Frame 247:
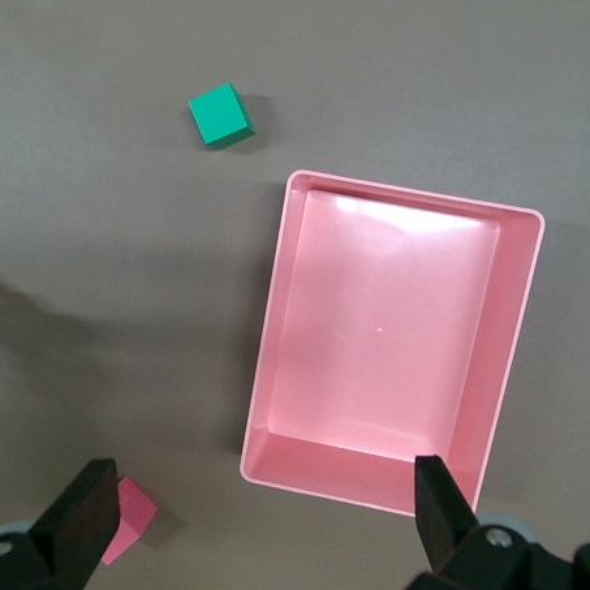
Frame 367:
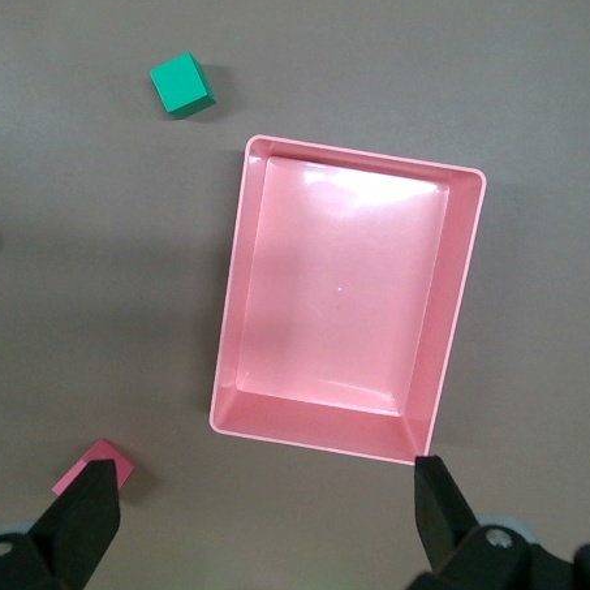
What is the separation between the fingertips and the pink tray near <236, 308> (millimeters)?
approx. 421 mm
